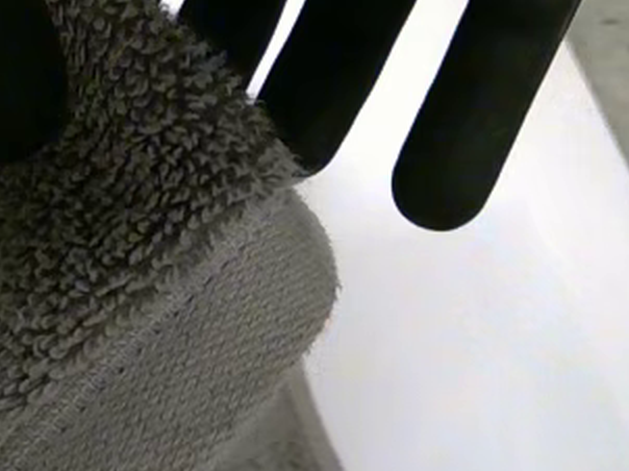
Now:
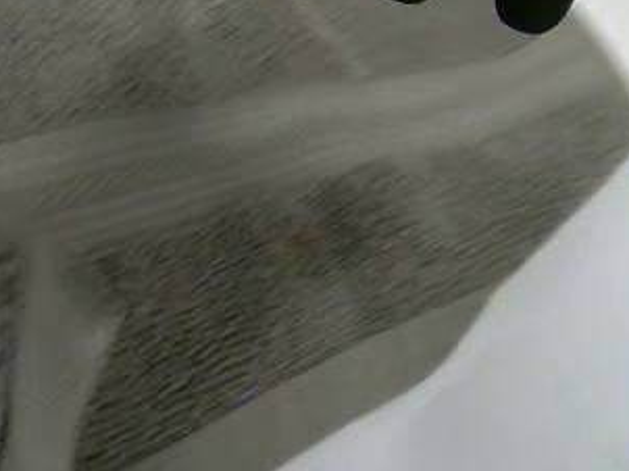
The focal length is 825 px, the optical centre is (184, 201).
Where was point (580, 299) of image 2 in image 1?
[411, 461]
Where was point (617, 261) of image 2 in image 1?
[466, 413]
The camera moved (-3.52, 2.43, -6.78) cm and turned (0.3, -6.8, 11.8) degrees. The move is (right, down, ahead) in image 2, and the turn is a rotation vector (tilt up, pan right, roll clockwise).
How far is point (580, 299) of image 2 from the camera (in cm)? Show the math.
In image 1: (411, 461)
Lens distortion: small
Corrected for the turn = (411, 461) rotated by (-0.3, 6.8, -11.8) degrees = (572, 413)
Parallax in y = 413 - 299 = 114 px
Pixels from centre = 413 - 201 = 212 px
Depth = (focal length * move down - pixels from centre * move ahead) / parallax = (825 * 2.43 - 212 * (-6.78)) / 114 = (2004.75 - (-1437.36)) / 114 = 3442.11 / 114 = 30.2 cm
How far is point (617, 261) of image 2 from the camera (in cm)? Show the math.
In image 1: (466, 413)
Lens distortion: small
Corrected for the turn = (466, 413) rotated by (-0.3, 6.8, -11.8) degrees = (621, 353)
Parallax in y = 353 - 261 = 92 px
Pixels from centre = 353 - 201 = 152 px
Depth = (focal length * move down - pixels from centre * move ahead) / parallax = (825 * 2.43 - 152 * (-6.78)) / 92 = (2004.75 - (-1030.56)) / 92 = 3035.31 / 92 = 33.0 cm
